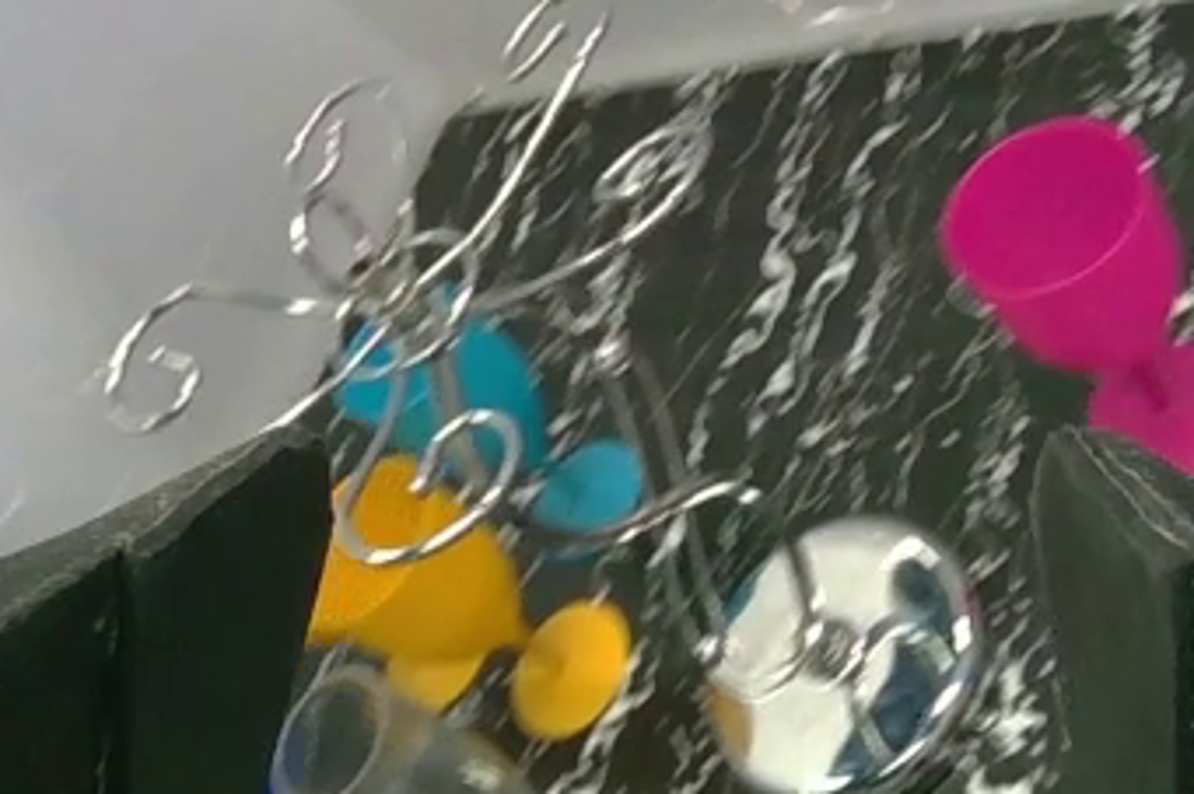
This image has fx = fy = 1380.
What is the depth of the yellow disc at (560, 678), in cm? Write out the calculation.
Real span ≈ 7.9 cm
Edges: (519, 720), (623, 616)
Span in the image = √((623 - 519)² + (720 - 616)²) = 147 px
Distance from the camera = focal length · real span / span in the image = 1380 · 7.9 / 147 = 74.2 cm
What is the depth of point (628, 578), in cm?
75.9
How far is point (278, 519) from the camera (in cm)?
13.2
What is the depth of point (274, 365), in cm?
103.6
